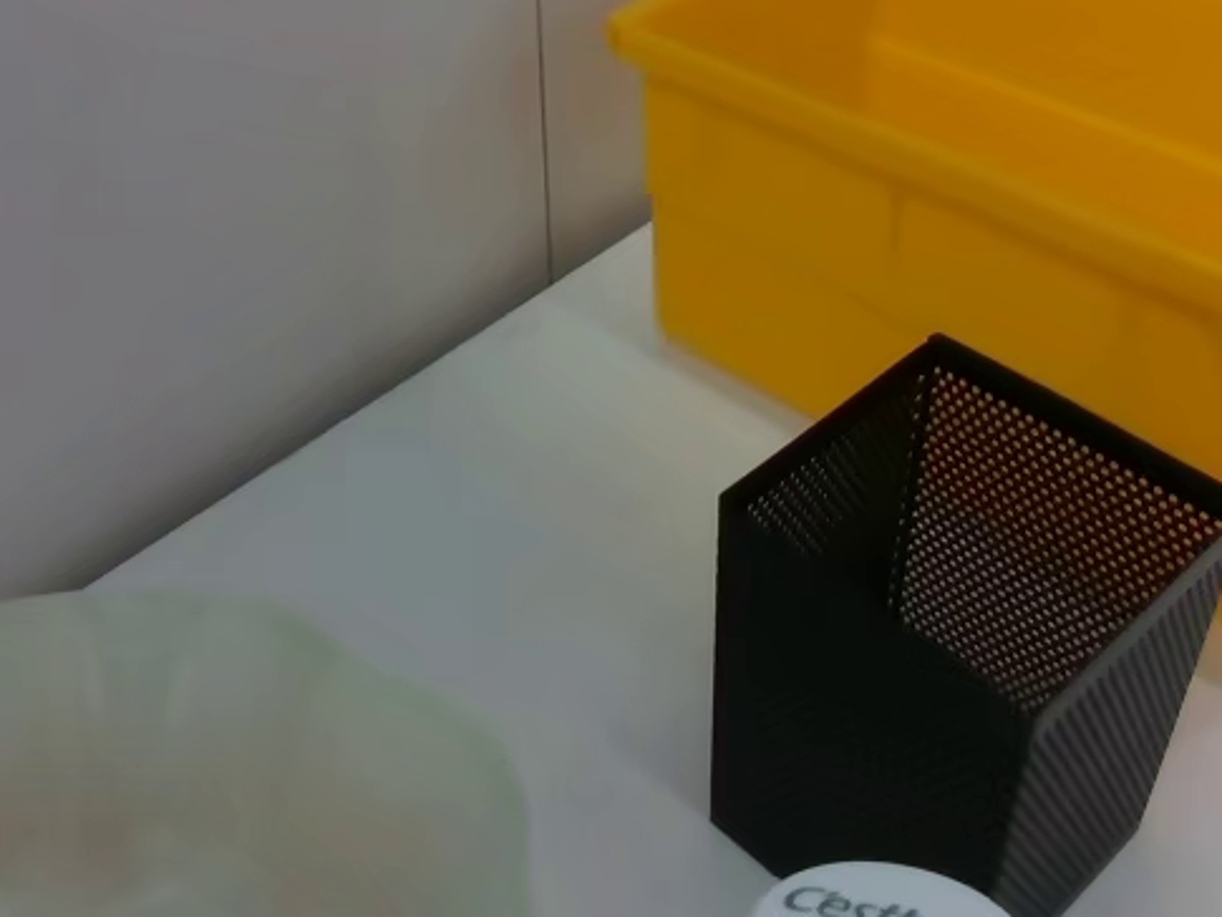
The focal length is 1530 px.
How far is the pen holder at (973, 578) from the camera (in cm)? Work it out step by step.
True span ≈ 10.2 cm
Opposite edges: (718, 555), (1174, 716)
Apparent span = √((1174 − 718)² + (716 − 555)²) = 484 px
Distance = focal length × true span ÷ apparent span = 1530 × 10.2 ÷ 484 = 32.2 cm
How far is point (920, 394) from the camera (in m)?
0.337
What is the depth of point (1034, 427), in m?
0.322
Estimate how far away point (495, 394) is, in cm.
48.7
